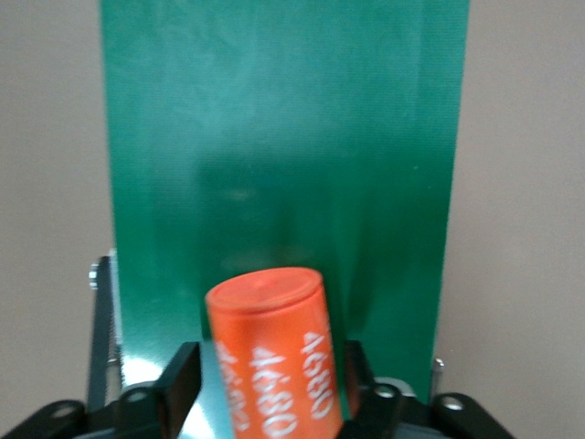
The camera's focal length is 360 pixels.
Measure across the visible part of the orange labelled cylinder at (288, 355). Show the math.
Physical size ≈ 4.3 cm
Edges: (220, 366), (331, 349)
Size in pixels = √((331 - 220)² + (366 - 349)²) = 112 px
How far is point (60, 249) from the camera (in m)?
0.227
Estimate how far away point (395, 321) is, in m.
0.163
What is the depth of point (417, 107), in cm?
14.6
